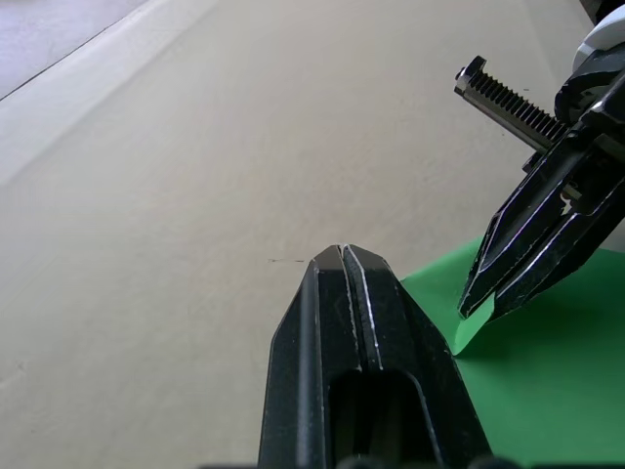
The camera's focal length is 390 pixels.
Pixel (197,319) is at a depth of 14.7 centimetres.
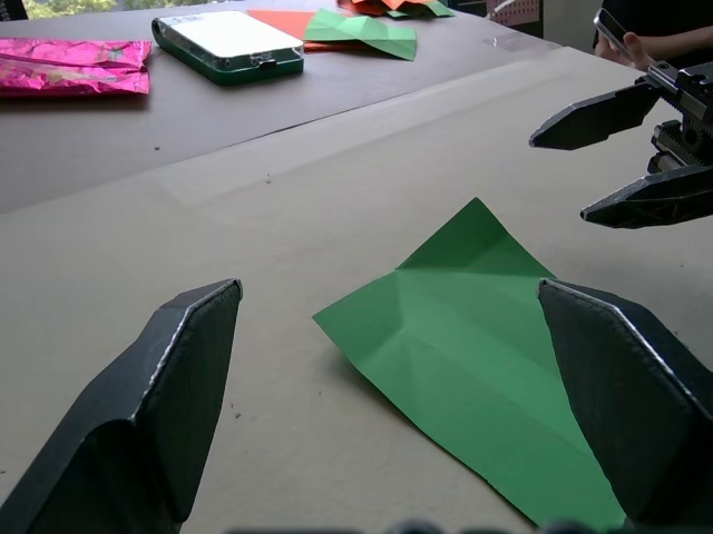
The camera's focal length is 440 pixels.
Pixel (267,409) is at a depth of 18.8 centimetres.
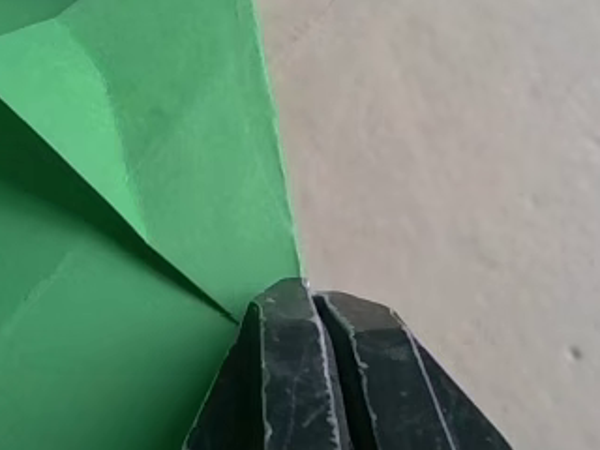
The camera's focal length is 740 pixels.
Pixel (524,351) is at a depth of 10.4 centimetres.
